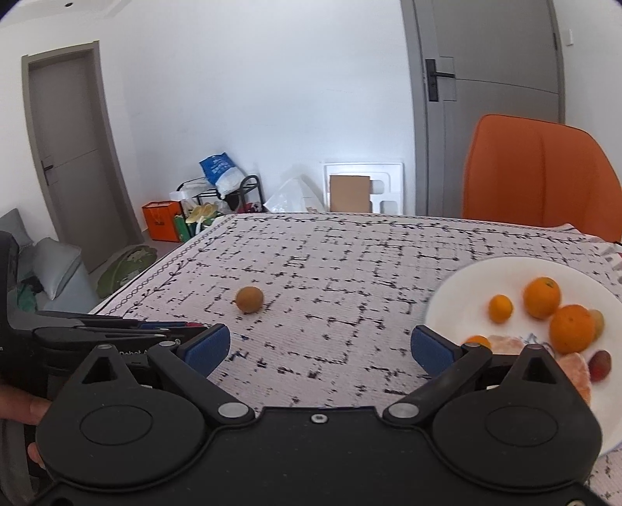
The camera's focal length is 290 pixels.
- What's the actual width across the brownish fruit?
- It's about 1.1 inches across.
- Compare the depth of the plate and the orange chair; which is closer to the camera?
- That's the plate.
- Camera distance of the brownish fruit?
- Its depth is about 10.6 inches.
